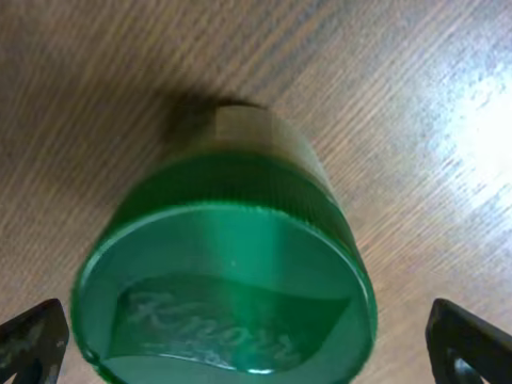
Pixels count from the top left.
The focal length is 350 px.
The left/right gap between the gripper fingers and the green lid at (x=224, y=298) measures 5 mm to the left.
